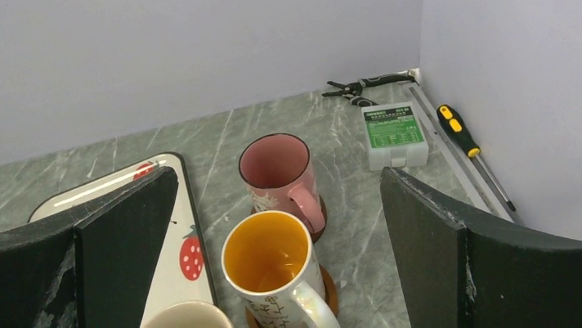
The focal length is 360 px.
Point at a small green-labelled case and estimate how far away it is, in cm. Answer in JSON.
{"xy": [395, 134], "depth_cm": 52.9}
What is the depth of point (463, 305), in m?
0.079
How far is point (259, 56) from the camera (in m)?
0.644
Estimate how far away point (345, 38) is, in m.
0.645
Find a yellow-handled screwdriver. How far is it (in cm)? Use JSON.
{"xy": [463, 129], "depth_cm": 56.4}
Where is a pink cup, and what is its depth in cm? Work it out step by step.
Pixel: (275, 172)
Opposite edges: (253, 199), (315, 181)
Span in the image = sqrt((315 - 253)^2 + (199 - 181)^2) = 65 px
Real span: about 7.5 cm
Distance from the camera = focal length * real span / span in the image = 360 * 7.5 / 65 = 41.5 cm
